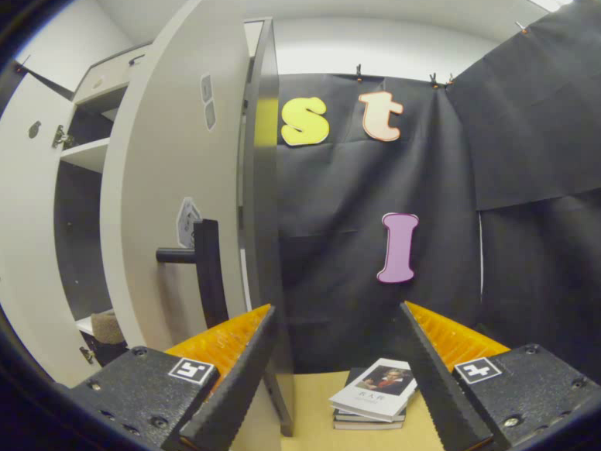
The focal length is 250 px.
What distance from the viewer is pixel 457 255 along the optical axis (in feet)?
2.394

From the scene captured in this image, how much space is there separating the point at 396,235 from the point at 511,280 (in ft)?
1.487

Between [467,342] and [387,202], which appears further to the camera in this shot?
[387,202]

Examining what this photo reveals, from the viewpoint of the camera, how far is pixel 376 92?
818 millimetres

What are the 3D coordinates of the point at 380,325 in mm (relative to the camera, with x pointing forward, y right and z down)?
(777, 268, 406)

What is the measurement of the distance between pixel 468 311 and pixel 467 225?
376 mm

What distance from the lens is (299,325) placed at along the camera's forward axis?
80.3 centimetres

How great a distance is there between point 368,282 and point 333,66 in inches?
39.57

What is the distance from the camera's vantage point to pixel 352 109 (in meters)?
0.838

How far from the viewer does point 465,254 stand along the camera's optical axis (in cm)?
72.0

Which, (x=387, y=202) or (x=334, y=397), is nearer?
(x=334, y=397)

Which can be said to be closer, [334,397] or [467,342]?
[467,342]

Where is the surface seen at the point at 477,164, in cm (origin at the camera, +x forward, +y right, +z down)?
(68.3, 61.4, -23.7)

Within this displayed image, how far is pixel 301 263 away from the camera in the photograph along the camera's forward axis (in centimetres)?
81.0

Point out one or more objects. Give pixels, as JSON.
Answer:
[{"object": "black handle", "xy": [201, 267]}]

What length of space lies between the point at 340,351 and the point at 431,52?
1600 millimetres

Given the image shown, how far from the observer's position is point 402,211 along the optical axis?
77.7 cm

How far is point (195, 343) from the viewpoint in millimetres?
101
